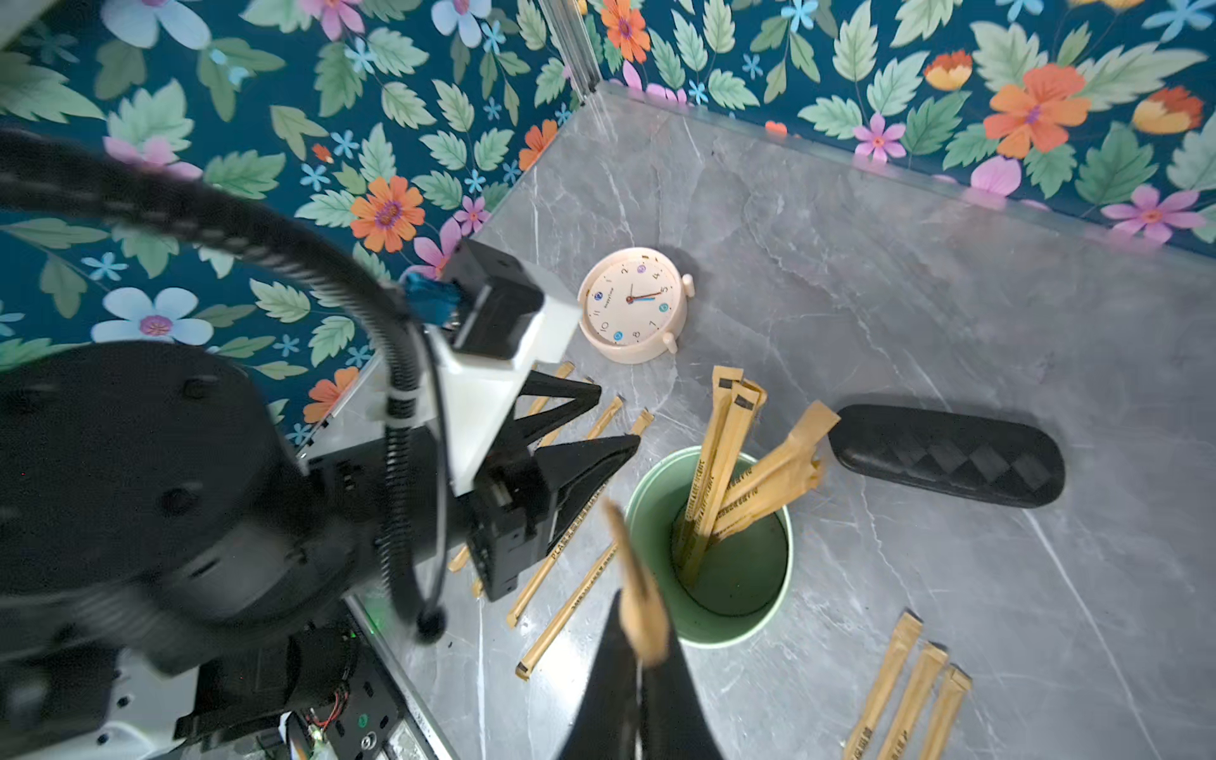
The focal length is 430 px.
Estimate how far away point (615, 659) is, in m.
0.07
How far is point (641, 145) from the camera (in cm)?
61.5
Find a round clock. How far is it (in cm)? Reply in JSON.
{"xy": [635, 294], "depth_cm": 48.6}
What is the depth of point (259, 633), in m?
0.14
